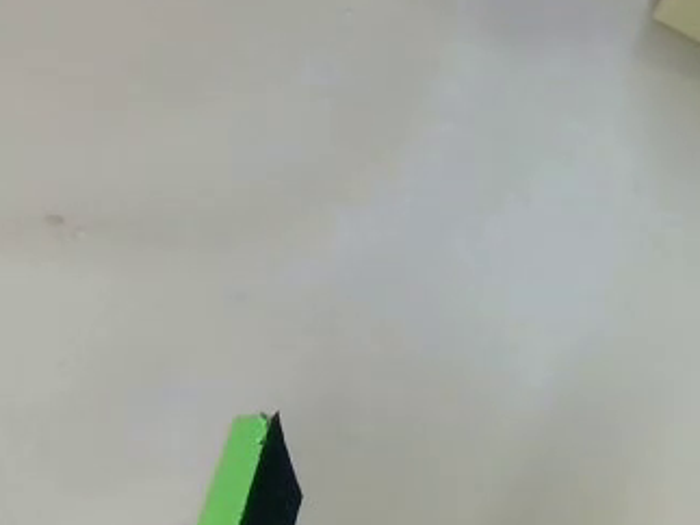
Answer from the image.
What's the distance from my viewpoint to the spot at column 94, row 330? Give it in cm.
34.3 cm

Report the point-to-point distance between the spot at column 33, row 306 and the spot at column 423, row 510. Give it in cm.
19.7 cm

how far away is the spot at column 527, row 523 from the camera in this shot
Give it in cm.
32.0 cm

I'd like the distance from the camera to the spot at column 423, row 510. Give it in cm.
32.4 cm

